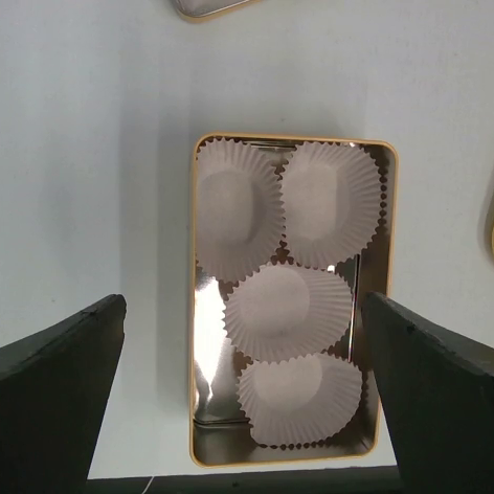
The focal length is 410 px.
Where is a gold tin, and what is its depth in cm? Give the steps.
Location: (221, 442)
Opposite edges: (288, 461), (295, 136)
Apparent span = sqrt((295 - 288)^2 + (461 - 136)^2) = 325 px
True span: about 19.5 cm
Distance = focal length * true span / apparent span = 410 * 19.5 / 325 = 24.6 cm
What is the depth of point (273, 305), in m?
0.261
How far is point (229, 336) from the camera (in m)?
0.248
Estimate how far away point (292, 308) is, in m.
0.261
